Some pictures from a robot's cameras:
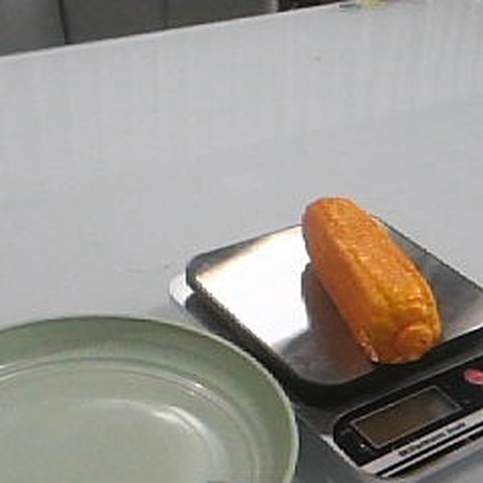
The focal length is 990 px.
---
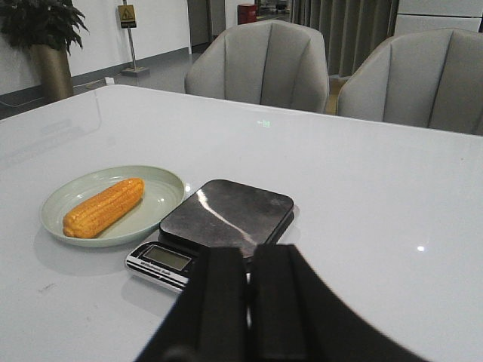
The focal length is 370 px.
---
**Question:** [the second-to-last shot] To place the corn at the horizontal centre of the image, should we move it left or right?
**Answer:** left

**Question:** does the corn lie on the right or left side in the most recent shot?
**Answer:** left

